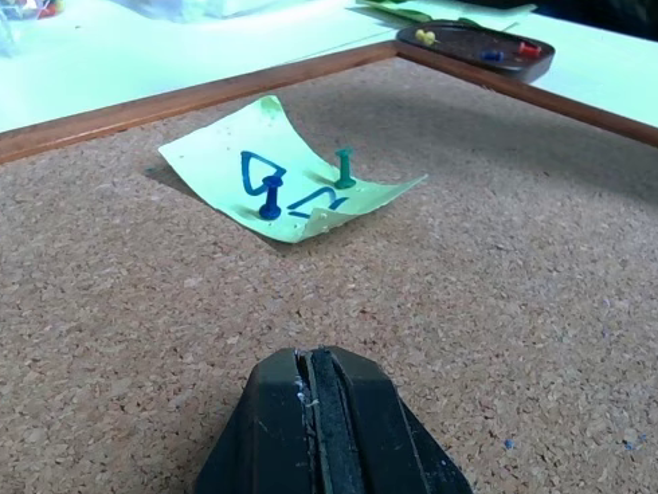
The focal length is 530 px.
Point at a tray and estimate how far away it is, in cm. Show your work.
Position in the image: (478, 48)
Edges: (417, 24), (548, 68)
Size in the image = √((548 − 417)² + (68 − 24)²) = 138 px
Actual size ≈ 9.2 cm
Distance from the camera = focal length × actual size / size in the image = 530 × 9.2 / 138 = 35.3 cm
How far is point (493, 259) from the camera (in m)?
0.16
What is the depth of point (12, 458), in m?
0.10
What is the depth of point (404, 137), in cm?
22.1
